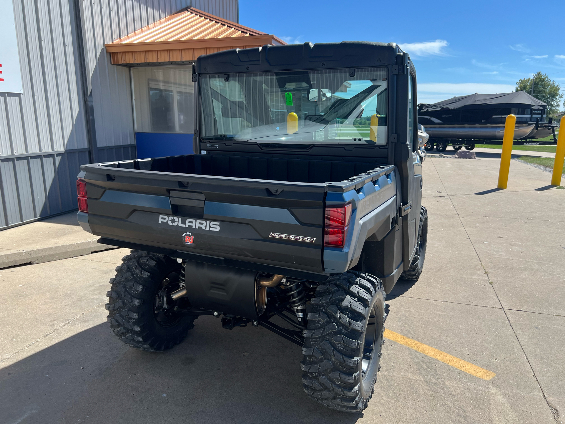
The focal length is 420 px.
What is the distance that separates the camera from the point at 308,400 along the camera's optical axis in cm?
293

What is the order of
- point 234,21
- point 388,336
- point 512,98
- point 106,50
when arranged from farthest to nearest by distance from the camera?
point 512,98 > point 234,21 > point 106,50 > point 388,336

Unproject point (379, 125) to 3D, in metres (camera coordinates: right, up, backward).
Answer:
(0.78, 0.69, -3.32)

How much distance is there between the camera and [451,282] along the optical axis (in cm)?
507

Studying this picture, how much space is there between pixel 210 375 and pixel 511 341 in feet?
8.66

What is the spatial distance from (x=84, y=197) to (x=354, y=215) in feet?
6.37

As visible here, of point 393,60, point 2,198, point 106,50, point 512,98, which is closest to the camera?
point 393,60

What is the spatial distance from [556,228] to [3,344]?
8352 mm

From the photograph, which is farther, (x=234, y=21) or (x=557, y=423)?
(x=234, y=21)

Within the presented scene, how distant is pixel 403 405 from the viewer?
2869 mm

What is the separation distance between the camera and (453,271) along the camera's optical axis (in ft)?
17.9

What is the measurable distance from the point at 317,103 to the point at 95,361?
109 inches

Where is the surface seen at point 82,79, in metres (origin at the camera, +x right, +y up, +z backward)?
(-3.82, 2.53, -7.95)

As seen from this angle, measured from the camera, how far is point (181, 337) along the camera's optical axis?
3.61 meters

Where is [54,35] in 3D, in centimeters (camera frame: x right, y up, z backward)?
(-396, 307, -724)

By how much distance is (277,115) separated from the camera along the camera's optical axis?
12.0ft

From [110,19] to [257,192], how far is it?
26.9 feet

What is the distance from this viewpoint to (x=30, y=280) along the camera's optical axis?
498 centimetres

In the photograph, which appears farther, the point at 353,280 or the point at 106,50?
the point at 106,50

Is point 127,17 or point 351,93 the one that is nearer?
point 351,93

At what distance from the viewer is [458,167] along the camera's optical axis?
16953 mm

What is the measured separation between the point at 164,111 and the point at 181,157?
6.43 metres

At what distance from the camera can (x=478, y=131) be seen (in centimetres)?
2219
